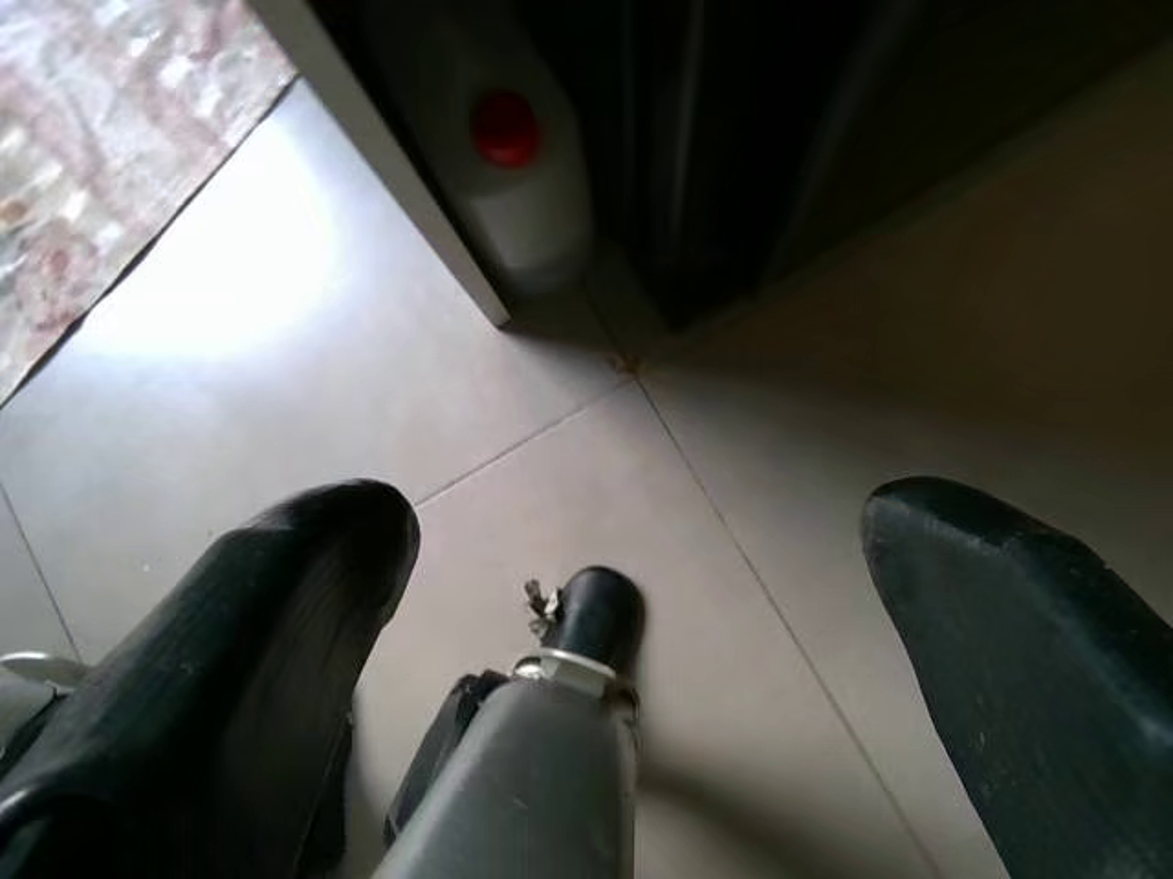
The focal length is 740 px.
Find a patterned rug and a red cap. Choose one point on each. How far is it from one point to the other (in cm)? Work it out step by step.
Patterned rug: pixel (129, 96), depth: about 76.7 cm
Red cap: pixel (506, 136), depth: about 45.8 cm
Gap across the image: about 46.3 cm
Depth gap = 76.7 - 45.8 = 30.9 cm
Distance = sqrt(gap across the image^2 + depth gap^2) = sqrt(46.3^2 + 30.9^2) = 55.7 cm
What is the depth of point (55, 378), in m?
0.740
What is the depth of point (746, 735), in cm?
64.4
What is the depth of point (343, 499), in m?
0.090
